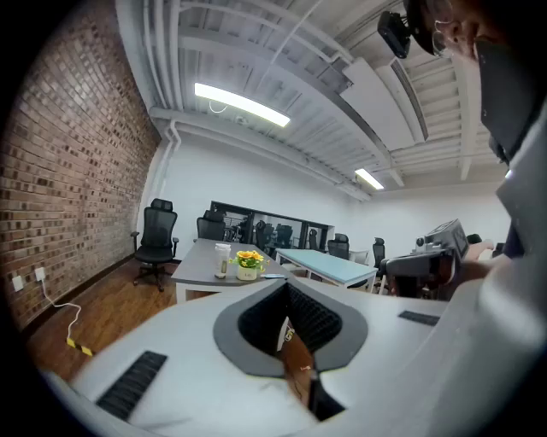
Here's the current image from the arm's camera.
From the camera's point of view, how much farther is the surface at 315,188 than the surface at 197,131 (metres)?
1.87 m
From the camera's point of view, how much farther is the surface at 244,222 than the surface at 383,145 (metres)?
0.92 m
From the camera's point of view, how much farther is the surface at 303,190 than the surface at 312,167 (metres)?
0.81 m
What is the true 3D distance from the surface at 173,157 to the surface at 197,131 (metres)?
0.64 m
